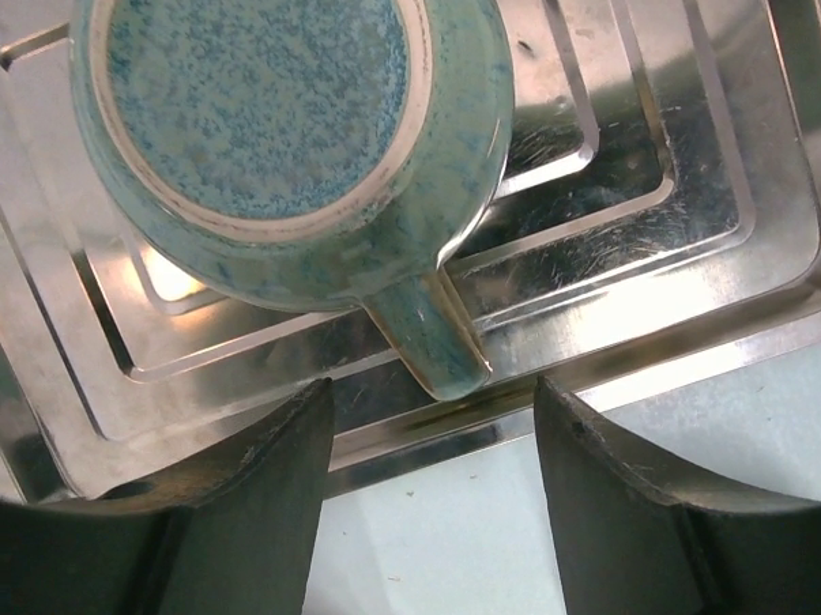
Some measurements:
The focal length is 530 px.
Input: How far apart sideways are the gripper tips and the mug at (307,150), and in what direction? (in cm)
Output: 3 left
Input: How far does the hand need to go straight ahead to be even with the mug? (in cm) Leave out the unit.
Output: 2
